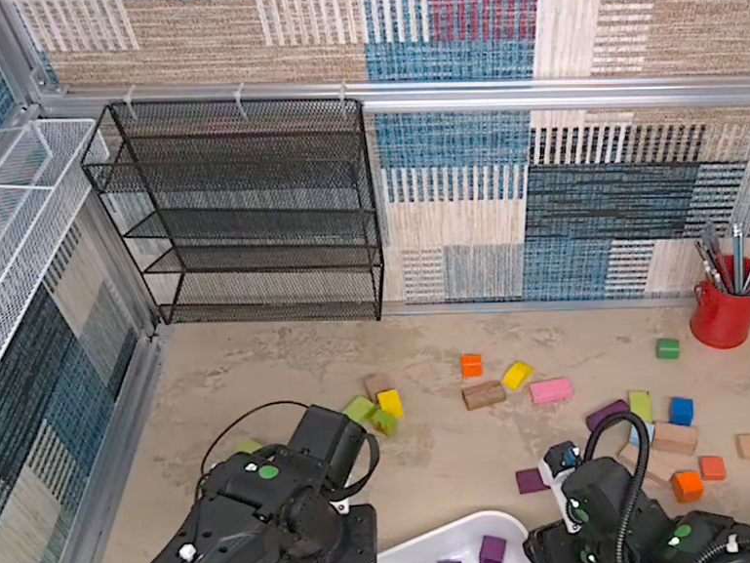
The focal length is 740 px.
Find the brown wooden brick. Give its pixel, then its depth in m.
(482, 393), 1.106 m
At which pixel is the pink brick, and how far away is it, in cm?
(547, 391), 111.6 cm
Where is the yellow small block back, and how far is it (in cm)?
(519, 373), 114.1 cm
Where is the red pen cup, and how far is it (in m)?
(723, 321), 1.168 m
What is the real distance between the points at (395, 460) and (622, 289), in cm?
50.2
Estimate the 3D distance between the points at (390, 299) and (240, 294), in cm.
25.4
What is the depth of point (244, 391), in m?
1.136
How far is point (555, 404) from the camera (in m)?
1.109
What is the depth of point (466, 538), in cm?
93.8
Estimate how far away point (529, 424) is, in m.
1.092
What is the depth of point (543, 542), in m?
0.797
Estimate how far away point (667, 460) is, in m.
1.031
